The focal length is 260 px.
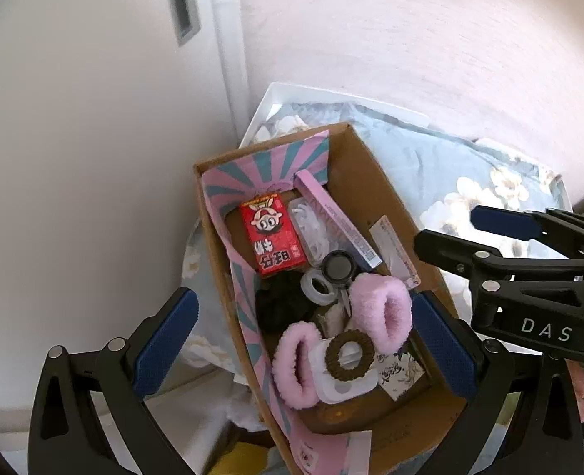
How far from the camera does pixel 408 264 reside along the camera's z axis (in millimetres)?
217

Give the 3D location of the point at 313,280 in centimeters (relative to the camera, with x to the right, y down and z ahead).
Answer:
(2.2, 4.3, 25.7)

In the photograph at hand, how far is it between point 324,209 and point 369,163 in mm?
69

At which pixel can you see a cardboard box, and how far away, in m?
(383, 180), 0.222 m

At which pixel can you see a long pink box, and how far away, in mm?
(339,226), 261 mm

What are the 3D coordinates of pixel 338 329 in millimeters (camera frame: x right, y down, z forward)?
(45, 91, 241)

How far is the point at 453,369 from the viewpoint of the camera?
0.065 metres

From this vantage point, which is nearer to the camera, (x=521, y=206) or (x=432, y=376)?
(x=432, y=376)

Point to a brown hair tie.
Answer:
(349, 355)

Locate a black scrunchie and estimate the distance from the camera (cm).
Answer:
(282, 306), 24.3 cm

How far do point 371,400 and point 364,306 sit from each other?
112 millimetres

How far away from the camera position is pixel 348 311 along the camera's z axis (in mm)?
245

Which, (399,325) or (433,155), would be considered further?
(433,155)

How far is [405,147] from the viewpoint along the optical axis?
0.353m

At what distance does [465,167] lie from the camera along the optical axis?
34.2 cm

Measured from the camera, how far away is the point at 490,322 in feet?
0.264

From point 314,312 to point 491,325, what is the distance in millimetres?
189

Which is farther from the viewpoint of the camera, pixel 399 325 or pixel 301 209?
pixel 301 209

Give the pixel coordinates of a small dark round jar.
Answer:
[338, 266]

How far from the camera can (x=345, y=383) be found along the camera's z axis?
0.610 ft

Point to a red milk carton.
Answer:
(273, 234)

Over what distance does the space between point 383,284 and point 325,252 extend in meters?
0.082

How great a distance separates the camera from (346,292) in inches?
9.91
